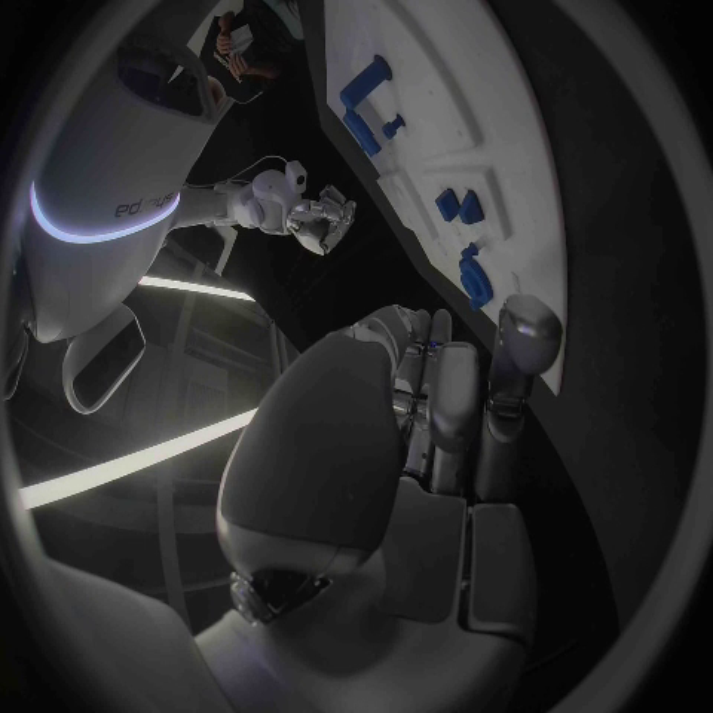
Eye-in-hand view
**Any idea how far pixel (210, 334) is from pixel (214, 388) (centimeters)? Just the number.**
67.6

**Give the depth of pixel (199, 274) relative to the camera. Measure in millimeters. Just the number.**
2488

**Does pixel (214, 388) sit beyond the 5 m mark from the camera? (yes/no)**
no

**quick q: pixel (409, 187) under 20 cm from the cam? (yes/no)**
no

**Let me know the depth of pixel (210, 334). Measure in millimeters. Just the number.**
2587

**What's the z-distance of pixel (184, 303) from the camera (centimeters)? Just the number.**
241.2

